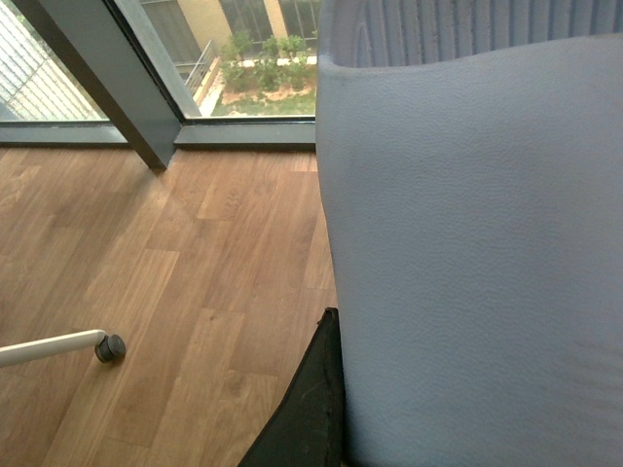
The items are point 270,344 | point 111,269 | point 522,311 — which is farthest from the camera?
point 111,269

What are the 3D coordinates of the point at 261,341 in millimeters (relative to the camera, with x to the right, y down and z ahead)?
(-92, 190, 718)

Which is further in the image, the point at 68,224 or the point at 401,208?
the point at 68,224

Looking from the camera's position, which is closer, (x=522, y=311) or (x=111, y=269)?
(x=522, y=311)

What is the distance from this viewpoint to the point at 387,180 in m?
0.069

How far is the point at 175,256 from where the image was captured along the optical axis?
88.2 centimetres

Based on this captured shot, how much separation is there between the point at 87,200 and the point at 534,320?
118.9 centimetres

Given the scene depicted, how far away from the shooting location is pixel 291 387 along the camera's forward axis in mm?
65

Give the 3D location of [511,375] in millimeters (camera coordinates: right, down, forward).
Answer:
(33, 22, 63)

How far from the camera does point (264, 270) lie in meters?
0.807

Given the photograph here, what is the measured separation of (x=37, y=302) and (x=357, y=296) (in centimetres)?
105.7

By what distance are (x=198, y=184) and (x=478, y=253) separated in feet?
3.311

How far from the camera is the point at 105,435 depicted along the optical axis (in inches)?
27.45

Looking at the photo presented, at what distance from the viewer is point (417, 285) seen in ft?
0.218

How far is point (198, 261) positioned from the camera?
857mm

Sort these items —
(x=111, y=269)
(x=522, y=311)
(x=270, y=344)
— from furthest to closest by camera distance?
(x=111, y=269)
(x=270, y=344)
(x=522, y=311)

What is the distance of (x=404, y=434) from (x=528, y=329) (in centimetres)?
2.7

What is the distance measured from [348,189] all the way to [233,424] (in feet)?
2.207

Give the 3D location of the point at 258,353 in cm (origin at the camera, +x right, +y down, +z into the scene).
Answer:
(-9.6, 20.9, 70.8)

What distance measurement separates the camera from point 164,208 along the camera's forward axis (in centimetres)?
97.8

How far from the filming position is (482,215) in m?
0.064

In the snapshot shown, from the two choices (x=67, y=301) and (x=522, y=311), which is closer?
(x=522, y=311)
